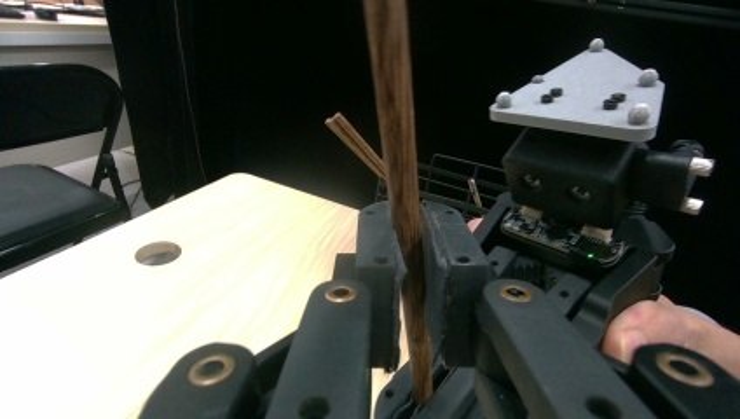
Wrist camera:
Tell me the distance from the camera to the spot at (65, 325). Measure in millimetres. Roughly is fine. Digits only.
346

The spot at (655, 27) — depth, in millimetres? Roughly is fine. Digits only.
778

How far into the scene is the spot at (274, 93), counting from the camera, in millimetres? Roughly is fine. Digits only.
1283

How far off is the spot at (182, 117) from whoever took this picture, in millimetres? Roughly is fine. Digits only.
1423

